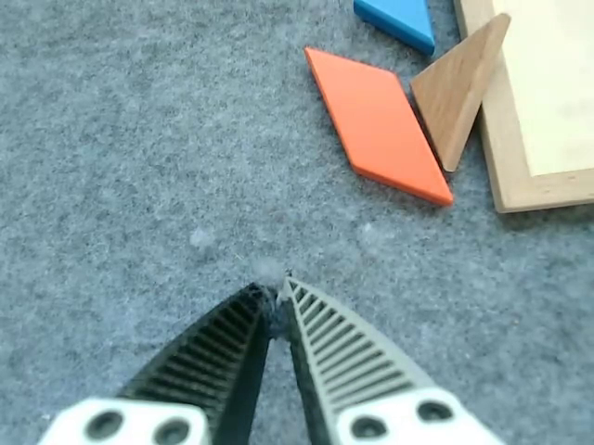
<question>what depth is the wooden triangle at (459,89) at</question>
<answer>13.5 centimeters from the camera.</answer>
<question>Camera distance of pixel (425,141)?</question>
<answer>Estimated at 13.9 centimeters.</answer>
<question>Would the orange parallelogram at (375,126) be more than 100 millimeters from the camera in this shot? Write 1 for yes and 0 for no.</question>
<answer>1</answer>
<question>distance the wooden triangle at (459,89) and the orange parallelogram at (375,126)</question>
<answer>Approximately 2.8 centimeters.</answer>
